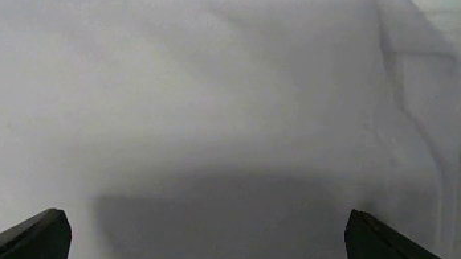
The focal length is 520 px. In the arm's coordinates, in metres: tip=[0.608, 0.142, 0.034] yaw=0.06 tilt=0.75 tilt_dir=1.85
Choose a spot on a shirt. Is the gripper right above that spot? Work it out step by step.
Shirt: at (202, 105)
Spot straight below the gripper: (215, 212)
Offset right in the image ≈ -0.004 m
Offset up in the image ≈ 0.033 m
Image right, in the arm's axes = (cos(yaw), sin(yaw)) = (cos(0.06), sin(0.06)) = (0.998, 0.060)
Image up, in the arm's axes = (-sin(yaw), cos(yaw)) = (-0.060, 0.998)
Move = offset right · image right + offset up · image up = -0.004 · (0.998, 0.060) + 0.033 · (-0.060, 0.998) = (-0.006, 0.033) m
New position = tip + move = (0.608, 0.142) + (-0.006, 0.033) = (0.602, 0.175) m
Length of the move = √((-0.006)² + 0.033²) = 0.034 m
Lined up (within 0.02 m)? 0.034 ≥ 0.02, so no
